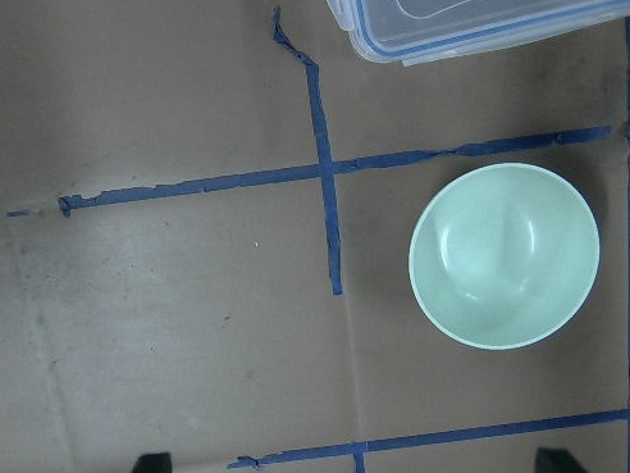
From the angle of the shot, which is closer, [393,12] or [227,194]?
[393,12]

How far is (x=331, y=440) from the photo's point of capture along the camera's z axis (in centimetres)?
50.0

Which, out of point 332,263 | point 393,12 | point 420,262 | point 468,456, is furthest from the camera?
point 468,456

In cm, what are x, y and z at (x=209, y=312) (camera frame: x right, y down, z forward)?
(-8.5, 6.1, 47.5)

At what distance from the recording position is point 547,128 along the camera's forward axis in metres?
0.45

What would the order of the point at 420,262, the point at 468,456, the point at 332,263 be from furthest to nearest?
the point at 468,456 → the point at 332,263 → the point at 420,262

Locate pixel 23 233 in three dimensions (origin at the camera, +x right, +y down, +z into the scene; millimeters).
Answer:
(-226, -2, 458)

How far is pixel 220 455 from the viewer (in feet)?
1.64

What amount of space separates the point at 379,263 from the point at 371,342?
67mm

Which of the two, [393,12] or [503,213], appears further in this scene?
[503,213]

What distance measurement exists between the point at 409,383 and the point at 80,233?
11.47 inches

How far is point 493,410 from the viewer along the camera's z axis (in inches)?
19.64

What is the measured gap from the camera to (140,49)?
0.43 m

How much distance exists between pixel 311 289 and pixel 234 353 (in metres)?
0.08

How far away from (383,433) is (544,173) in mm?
251

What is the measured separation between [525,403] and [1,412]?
1.441 feet

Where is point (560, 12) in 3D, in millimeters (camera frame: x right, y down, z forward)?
(149, -136, 362)

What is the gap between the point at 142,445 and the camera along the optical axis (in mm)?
498

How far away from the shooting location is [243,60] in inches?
17.20

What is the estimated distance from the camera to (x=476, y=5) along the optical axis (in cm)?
42.4

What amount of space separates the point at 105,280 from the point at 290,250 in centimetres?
14.8

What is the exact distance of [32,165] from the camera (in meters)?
0.45

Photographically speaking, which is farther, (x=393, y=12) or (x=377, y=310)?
(x=377, y=310)
